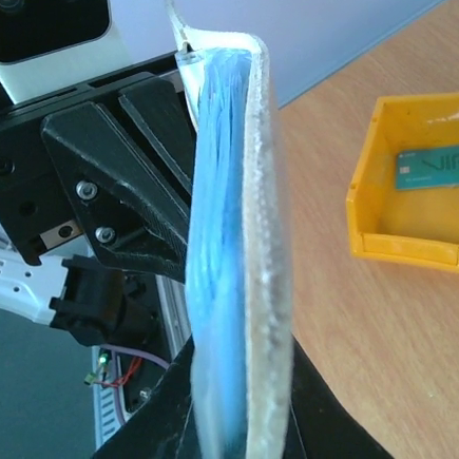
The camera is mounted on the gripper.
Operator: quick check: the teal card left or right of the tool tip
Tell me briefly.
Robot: Right, no doubt.
